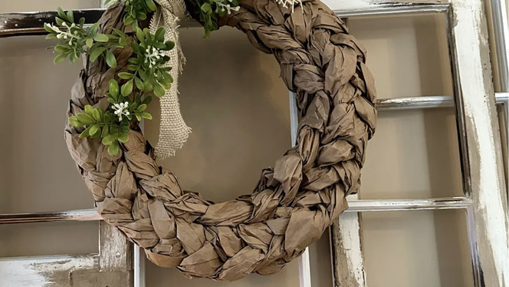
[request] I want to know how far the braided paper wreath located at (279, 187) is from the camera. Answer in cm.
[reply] 91.1 cm
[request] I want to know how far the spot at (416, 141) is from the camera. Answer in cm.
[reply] 108.4 cm
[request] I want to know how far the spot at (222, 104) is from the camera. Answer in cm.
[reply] 110.1 cm
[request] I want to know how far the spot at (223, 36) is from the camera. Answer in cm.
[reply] 111.1 cm
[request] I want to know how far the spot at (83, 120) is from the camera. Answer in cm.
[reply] 88.0 cm
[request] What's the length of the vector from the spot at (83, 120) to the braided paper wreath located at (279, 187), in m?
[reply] 0.280 m
